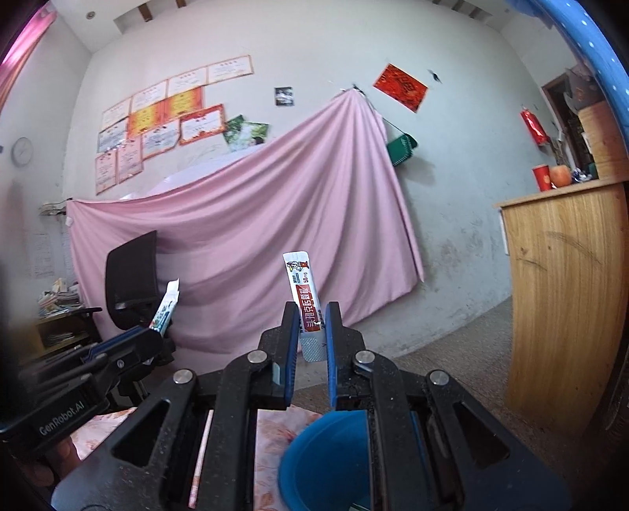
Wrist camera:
Depth-wise, the red stick packet at (305, 305) or the surface at (387, 292): which comes first? the red stick packet at (305, 305)
What is the distance between the red stick packet at (305, 305) and the surface at (315, 415), measured point to point? A rough figure will do. Spell it out. thirty-eight centimetres
Measure how far the surface at (235, 295) and the surface at (453, 326) are from each other. A rough figure will do. Spell it out. one hundred twenty-eight centimetres
In terms of distance to the camera, which is greater: the surface at (122, 136) or the surface at (315, 415)? the surface at (122, 136)
From where this photo was taken, how far away is the surface at (221, 184)? A rough figure will do. Spell it out. one hundred eight centimetres
What depth would a depth sensor at the camera report for the surface at (378, 197)? A rough figure will do. Spell it out. one hundred fifteen centimetres
Find the distance between the surface at (453, 326) and the camera. A rough figure will do. Spell it out. one hundred twenty-six centimetres
